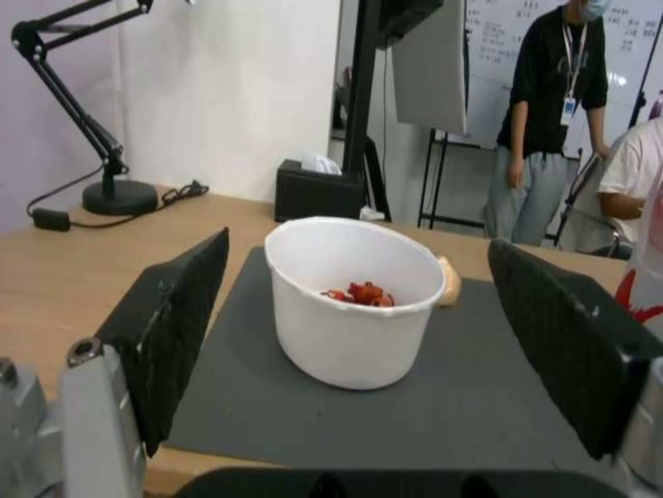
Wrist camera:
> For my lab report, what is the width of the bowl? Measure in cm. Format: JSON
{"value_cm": 18.6}
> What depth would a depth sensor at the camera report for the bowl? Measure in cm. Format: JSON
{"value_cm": 34.7}
